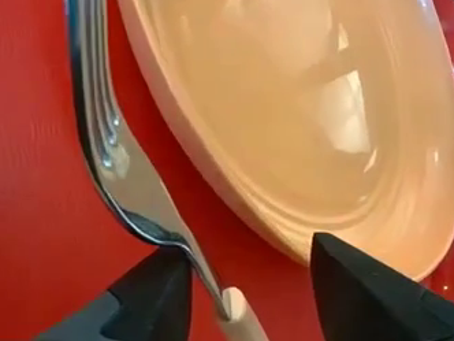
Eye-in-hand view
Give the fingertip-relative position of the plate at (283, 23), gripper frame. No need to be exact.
right: 2 cm, up: 5 cm and forward: 15 cm
